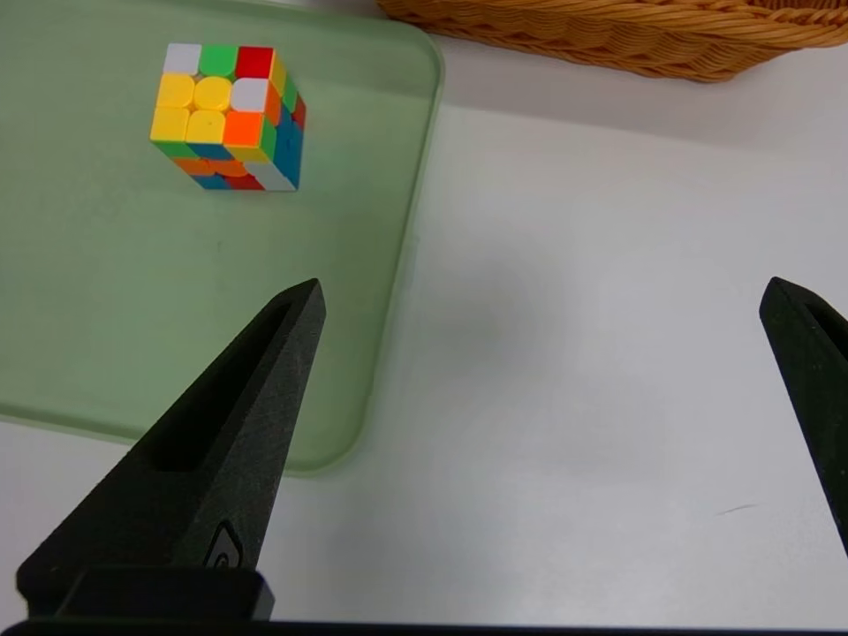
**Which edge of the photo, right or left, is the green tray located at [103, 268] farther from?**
right

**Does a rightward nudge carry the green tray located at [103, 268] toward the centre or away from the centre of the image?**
toward the centre

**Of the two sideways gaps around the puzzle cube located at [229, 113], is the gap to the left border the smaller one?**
yes

